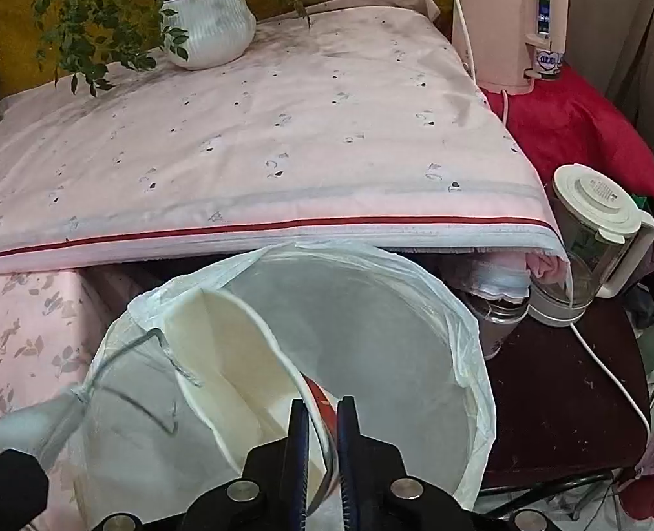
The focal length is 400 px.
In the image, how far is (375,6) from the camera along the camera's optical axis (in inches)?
27.56

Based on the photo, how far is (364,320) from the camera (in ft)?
0.969

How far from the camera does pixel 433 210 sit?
0.276 metres

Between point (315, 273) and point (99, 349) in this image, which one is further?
point (315, 273)

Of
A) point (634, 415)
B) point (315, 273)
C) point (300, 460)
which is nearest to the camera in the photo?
point (300, 460)

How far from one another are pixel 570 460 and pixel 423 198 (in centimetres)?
40.7

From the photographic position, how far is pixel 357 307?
29.1 cm

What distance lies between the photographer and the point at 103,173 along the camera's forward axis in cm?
37.8

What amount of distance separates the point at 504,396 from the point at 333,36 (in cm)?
63.7

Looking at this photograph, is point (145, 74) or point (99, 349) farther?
point (145, 74)

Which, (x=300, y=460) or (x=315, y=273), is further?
(x=315, y=273)

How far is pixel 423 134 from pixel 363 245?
16.1 cm

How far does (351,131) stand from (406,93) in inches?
4.62

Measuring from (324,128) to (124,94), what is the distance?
420 millimetres

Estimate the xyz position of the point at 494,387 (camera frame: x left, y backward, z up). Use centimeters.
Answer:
(-22.8, -49.0, -16.0)

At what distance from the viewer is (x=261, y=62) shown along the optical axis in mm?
563

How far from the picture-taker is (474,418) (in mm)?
186

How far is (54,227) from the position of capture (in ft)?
1.040

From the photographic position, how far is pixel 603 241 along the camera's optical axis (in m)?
0.401

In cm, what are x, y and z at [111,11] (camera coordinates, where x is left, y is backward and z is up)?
(32.2, -45.7, 40.3)

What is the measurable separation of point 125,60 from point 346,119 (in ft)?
1.372

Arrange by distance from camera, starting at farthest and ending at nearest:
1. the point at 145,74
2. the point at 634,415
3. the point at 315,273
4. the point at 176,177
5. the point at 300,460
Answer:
the point at 145,74, the point at 634,415, the point at 176,177, the point at 315,273, the point at 300,460

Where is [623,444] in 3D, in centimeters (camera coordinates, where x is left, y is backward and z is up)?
(-42.2, -40.6, -23.5)
